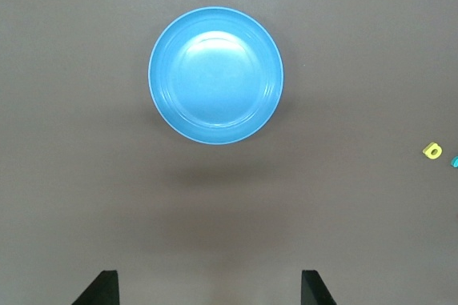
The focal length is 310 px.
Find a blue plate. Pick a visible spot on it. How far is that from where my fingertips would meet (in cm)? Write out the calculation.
Where the fingertips would meet: at (211, 276), depth ≈ 16.4 cm
Blue plate: at (216, 67), depth ≈ 46.7 cm
Forward = object depth − fingertip depth = 46.7 − 16.4 = 30.3 cm
Right of the fingertips ≈ -1.1 cm
Down from the fingertips ≈ -20.1 cm
Straight-line distance = √(forward² + right² + down²) = √(30.3² + (-1.1)² + (-20.1)²) = 36.4 cm
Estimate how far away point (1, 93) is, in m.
0.474
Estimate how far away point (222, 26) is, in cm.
44.5
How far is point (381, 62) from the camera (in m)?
0.476
